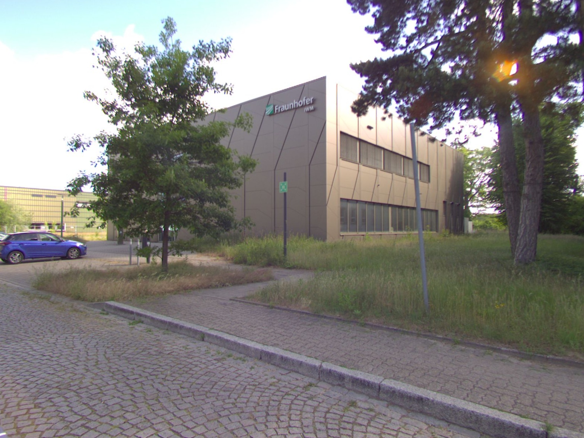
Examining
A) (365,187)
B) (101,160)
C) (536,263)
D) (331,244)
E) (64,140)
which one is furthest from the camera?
(365,187)

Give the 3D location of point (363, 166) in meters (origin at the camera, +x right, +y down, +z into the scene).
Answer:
(4.81, -3.47, 25.57)

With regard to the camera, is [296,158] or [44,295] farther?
[296,158]

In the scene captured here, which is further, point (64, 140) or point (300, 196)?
point (300, 196)

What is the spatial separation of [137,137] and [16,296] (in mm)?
4712

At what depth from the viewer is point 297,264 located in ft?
44.7

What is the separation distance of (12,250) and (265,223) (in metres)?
13.9

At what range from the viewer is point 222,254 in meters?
18.6

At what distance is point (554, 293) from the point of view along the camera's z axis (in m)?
6.69

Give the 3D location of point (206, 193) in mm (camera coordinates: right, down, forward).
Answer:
(-2184, -621, 9321)

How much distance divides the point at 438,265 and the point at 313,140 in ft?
40.2

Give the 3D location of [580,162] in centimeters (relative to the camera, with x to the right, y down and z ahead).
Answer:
(4121, -795, 5678)

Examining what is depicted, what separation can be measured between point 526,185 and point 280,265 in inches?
325

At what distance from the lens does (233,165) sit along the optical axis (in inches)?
429

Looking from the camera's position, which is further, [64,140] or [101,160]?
[101,160]

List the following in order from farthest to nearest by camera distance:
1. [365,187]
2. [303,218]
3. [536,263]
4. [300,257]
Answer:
[365,187]
[303,218]
[300,257]
[536,263]

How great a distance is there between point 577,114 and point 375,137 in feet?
65.0

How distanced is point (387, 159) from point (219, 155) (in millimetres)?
20968

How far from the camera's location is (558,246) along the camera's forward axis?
23.1 m

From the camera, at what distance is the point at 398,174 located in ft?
98.2

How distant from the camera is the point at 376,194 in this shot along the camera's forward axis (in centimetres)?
2703

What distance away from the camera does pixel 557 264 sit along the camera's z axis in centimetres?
1060

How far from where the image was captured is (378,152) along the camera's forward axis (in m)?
27.6
